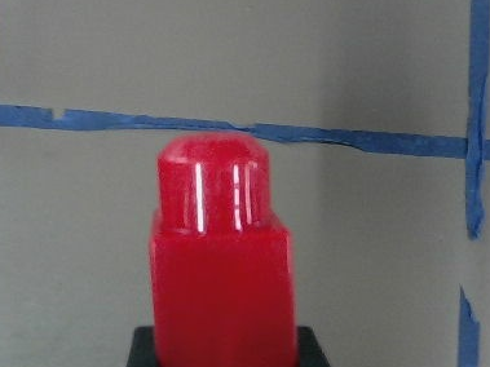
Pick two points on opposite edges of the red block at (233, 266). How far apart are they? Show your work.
Physical size ≈ 3.0 cm
Endpoints: (151, 271), (292, 263)
Size in the image = √((292 − 151)² + (271 − 263)²) = 141 px
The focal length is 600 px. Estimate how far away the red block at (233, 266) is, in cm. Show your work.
Distance from the camera = focal length × physical size / size in the image = 600 × 3.0 / 141 = 12.8 cm
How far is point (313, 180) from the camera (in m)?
0.281
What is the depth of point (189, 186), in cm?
13.1
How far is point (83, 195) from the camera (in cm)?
27.9
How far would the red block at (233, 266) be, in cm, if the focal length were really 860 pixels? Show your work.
Distance from the camera = focal length × physical size / size in the image = 860 × 3.0 / 141 = 18.3 cm
